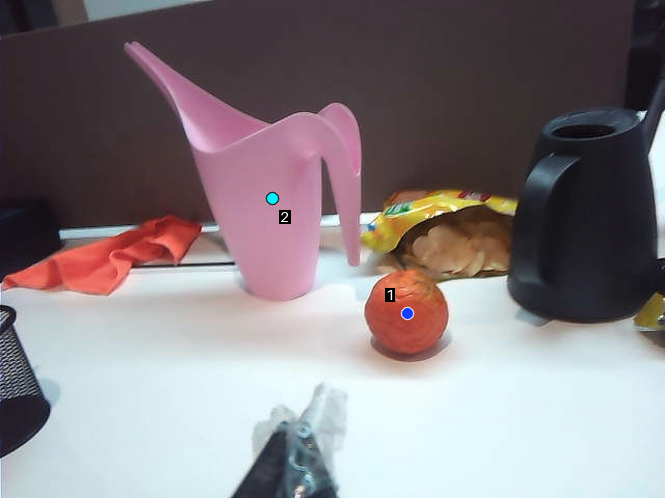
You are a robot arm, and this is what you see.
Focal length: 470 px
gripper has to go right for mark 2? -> no
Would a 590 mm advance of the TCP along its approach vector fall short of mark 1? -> no
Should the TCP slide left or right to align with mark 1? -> right
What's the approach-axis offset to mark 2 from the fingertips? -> 372 mm
